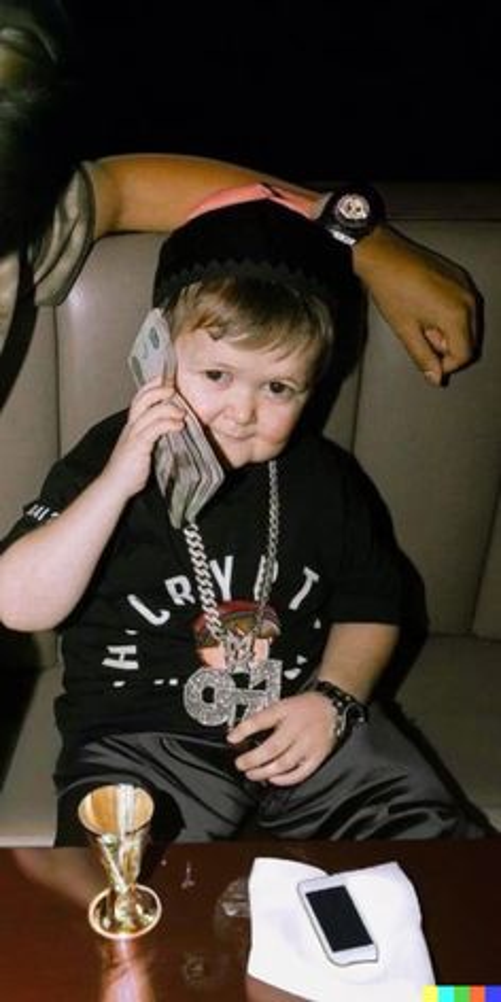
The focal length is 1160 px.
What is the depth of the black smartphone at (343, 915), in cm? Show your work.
Opposite edges: (315, 878), (358, 964)
True span parallel to the image plane: about 8.4 cm
Span in the image = sqrt((358 - 315)^2 + (964 - 878)^2) = 96 px
Depth = focal length * true span / span in the image = 1160 * 8.4 / 96 = 101.5 cm
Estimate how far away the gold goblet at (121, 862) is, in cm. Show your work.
Opposite edges: (114, 785), (126, 940)
True span parallel to the image plane: about 13.6 cm
Span in the image = sqrt((126 - 114)^2 + (940 - 785)^2) = 155 px
Depth = focal length * true span / span in the image = 1160 * 13.6 / 155 = 101.8 cm
